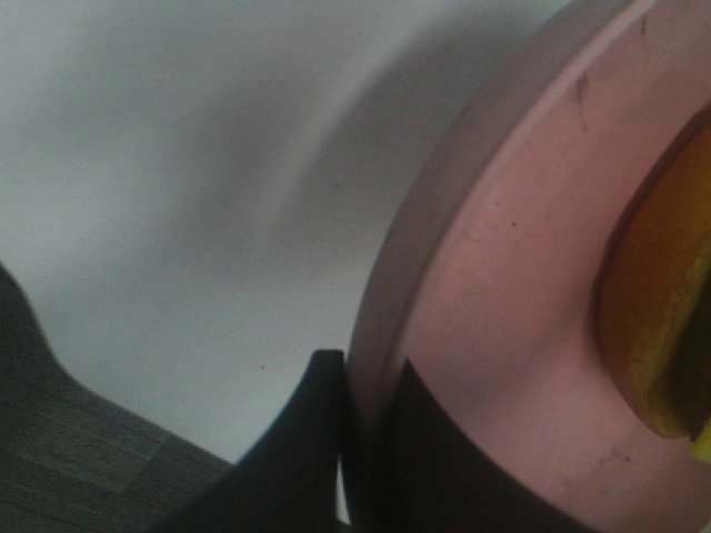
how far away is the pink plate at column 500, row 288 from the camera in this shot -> Approximately 11.5 cm.
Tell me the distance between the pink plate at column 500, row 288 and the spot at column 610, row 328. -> Straight line: 3.6 cm.
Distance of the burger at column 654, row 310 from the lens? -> Approximately 12.1 cm.
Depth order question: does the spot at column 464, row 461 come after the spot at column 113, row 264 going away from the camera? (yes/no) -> No.
